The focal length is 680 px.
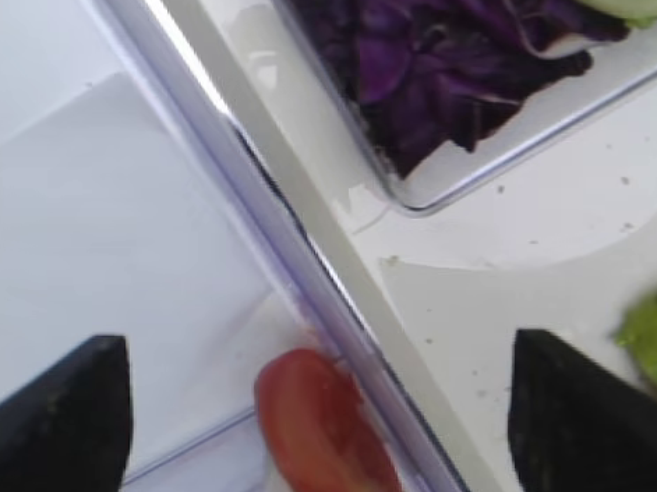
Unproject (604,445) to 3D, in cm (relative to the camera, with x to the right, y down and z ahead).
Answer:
(3.5, 2.5, 8.8)

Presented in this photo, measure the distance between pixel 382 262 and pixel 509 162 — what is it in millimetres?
57

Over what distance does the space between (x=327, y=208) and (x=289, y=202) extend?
13 mm

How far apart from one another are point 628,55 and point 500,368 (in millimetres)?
120

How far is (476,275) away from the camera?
0.819 feet

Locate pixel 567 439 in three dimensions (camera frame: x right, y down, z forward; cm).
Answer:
(3.4, 2.7, 9.9)

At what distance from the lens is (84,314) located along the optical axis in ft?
0.823

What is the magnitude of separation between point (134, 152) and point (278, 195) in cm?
5.2

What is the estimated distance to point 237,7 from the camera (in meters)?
0.220

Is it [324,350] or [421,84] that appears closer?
[421,84]

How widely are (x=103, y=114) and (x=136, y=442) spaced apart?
0.126 metres

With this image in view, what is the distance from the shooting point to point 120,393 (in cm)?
11.4

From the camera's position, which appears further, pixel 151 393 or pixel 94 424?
pixel 151 393

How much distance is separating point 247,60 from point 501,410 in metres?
0.161

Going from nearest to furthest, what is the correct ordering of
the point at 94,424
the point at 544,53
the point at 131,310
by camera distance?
the point at 94,424 → the point at 544,53 → the point at 131,310

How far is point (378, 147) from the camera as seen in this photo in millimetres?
208

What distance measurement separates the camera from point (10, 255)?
0.798ft

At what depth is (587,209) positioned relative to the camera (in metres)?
0.244

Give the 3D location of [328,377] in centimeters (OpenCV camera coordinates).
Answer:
(0.0, 4.4, 23.2)

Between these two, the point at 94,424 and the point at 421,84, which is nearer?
the point at 94,424

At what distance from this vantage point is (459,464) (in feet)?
0.866

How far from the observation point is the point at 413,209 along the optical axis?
0.794ft

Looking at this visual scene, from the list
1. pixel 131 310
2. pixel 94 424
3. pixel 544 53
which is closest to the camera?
pixel 94 424
